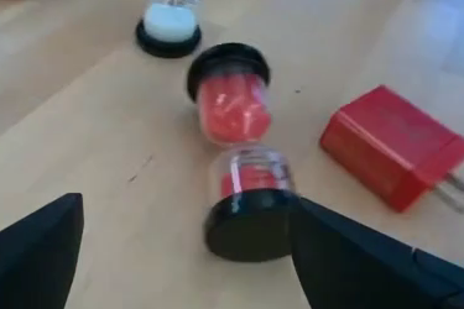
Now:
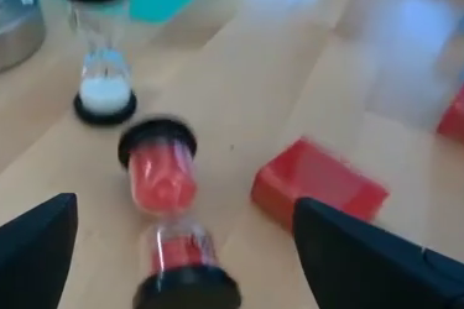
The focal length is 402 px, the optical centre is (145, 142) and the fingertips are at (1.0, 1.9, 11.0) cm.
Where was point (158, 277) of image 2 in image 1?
[233, 199]
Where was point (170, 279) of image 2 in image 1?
[247, 202]
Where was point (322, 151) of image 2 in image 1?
[404, 101]
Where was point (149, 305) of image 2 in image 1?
[220, 229]
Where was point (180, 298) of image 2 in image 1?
[253, 223]
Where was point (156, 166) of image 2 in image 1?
[229, 95]
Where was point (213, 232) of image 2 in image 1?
[289, 162]
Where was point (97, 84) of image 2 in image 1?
[163, 11]
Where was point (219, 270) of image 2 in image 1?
[295, 197]
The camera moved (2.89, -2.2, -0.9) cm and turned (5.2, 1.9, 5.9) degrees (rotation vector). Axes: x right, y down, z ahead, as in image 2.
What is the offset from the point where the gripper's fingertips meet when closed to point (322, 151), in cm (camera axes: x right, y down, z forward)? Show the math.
In image 1: (404, 101)
Lens distortion: small
Corrected for the turn = (404, 101) rotated by (-5.2, -1.9, -5.9) degrees = (380, 113)
Parallax in x = 380 − 322 = 58 px
Pixels from centre = 380 − 145 = 235 px
Depth = (focal length × move right − pixels from centre × move ahead) ÷ parallax = (402 × 2.89 − 235 × (-0.9)) ÷ 58 = (1161.78 − (-211.5)) ÷ 58 = 1373.28 ÷ 58 = 23.7 cm
Right of the camera = (x − centre x) × depth ÷ focal length = (322 − 145) × 23.7 ÷ 402 = 10.4 cm
Down from the camera = (y − centre y) × depth ÷ focal length = (151 − 142) × 23.7 ÷ 402 = 0.5 cm
Offset = (right, down, depth) − fingertips = (10.4, 0.5, 23.7) − (1.0, 1.9, 11.0) = (9.4, -1.4, 12.7) cm
If I closed now, would that point be between the fingertips? no
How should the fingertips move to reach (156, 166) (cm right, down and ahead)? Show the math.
In image 1: (229, 95)
Lens distortion: small
Corrected for the turn = (229, 95) rotated by (-5.2, -1.9, -5.9) degrees = (211, 124)
Parallax in x = 211 − 156 = 55 px
Pixels from centre = 211 − 145 = 66 px
Depth = (focal length × move right − pixels from centre × move ahead) ÷ parallax = (402 × 2.89 − 66 × (-0.9)) ÷ 55 = (1161.78 − (-59.4)) ÷ 55 = 1221.18 ÷ 55 = 22.2 cm
Right of the camera = (x − centre x) × depth ÷ focal length = (156 − 145) × 22.2 ÷ 402 = 0.6 cm
Down from the camera = (y − centre y) × depth ÷ focal length = (166 − 142) × 22.2 ÷ 402 = 1.3 cm
Offset = (right, down, depth) − fingertips = (0.6, 1.3, 22.2) − (1.0, 1.9, 11.0) = (-0.4, -0.6, 11.2) cm
If I closed now, would that point be between the fingertips? no
